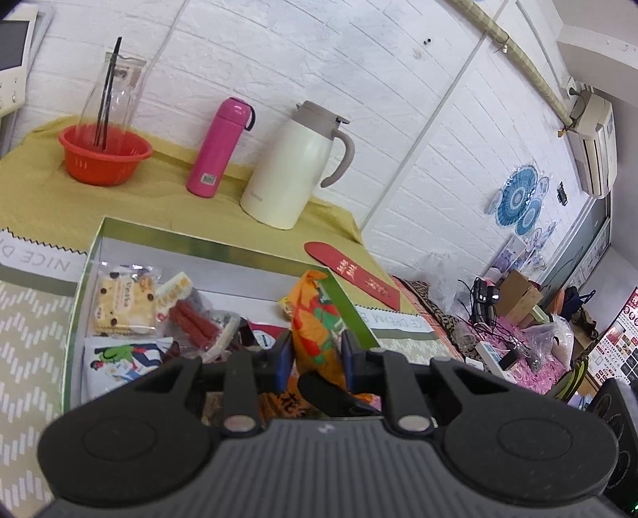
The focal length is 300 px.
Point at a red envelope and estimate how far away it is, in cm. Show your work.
Pixel: (353, 274)
Opposite edges: (307, 242), (400, 304)
Apparent size = √((400 − 307)² + (304 − 242)²) = 112 px
Real size ≈ 23.1 cm
Distance = focal length × real size ÷ apparent size = 300 × 23.1 ÷ 112 = 61.9 cm
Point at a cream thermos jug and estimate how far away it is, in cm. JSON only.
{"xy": [297, 165], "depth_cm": 54.5}
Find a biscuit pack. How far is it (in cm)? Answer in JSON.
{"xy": [125, 305], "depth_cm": 22.0}
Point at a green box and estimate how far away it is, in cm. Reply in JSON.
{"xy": [223, 245], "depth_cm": 29.8}
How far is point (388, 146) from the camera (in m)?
0.726
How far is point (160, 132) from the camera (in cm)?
48.5
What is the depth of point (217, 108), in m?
0.510
